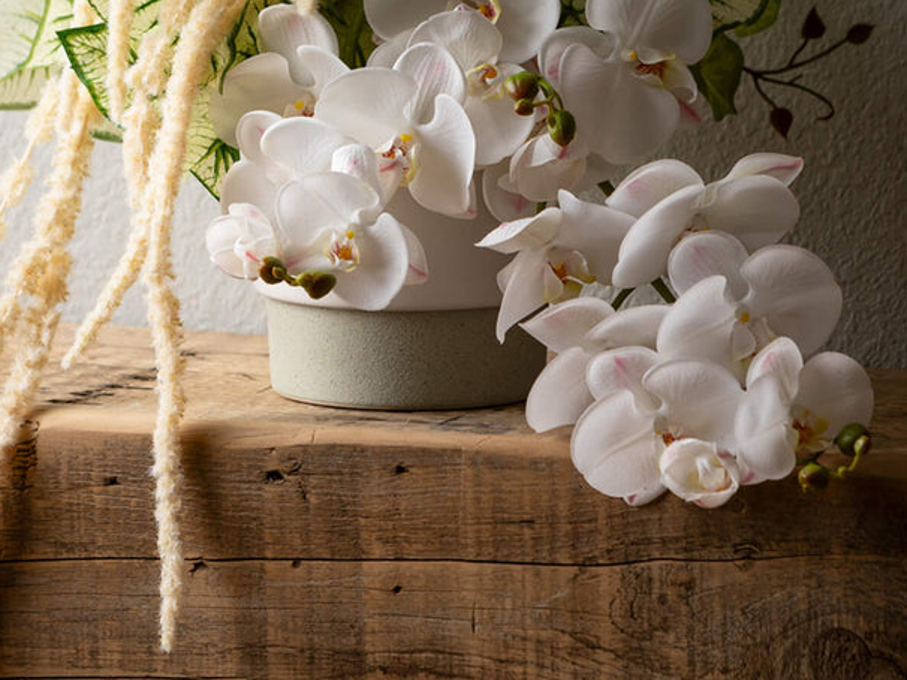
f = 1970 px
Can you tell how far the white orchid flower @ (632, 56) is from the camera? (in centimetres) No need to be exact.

90 cm

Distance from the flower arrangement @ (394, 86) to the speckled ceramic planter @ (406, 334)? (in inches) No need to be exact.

6 in

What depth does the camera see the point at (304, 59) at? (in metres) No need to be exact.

0.93 m

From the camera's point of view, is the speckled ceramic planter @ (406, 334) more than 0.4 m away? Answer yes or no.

yes

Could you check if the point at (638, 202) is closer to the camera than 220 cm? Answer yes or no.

yes

